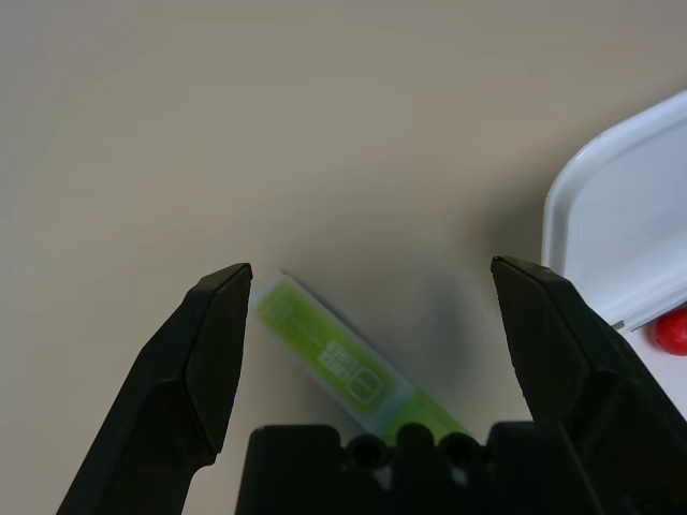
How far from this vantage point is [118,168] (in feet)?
0.73

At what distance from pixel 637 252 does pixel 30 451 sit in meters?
0.25

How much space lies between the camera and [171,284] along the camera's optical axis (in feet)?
0.66

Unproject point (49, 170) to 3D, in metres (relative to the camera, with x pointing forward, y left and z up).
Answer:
(0.228, 0.158, 0.048)

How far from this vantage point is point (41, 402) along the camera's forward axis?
0.613 feet

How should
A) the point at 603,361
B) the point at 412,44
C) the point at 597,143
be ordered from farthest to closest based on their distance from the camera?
the point at 412,44, the point at 597,143, the point at 603,361

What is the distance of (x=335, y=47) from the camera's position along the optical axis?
23.4 centimetres

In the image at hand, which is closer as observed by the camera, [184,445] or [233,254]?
[184,445]

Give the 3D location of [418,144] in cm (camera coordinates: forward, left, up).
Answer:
(21.0, -3.7, 5.7)

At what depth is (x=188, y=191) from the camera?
215 millimetres

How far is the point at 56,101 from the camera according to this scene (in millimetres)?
243

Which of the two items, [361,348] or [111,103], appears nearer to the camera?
[361,348]

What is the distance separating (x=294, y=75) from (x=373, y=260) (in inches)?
4.50

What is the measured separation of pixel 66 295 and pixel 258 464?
186 mm

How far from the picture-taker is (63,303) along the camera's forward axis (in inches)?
7.95

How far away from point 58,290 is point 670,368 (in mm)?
270

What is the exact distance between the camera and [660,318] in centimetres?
16.3

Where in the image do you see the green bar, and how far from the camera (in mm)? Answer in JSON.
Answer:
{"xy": [344, 358], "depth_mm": 175}
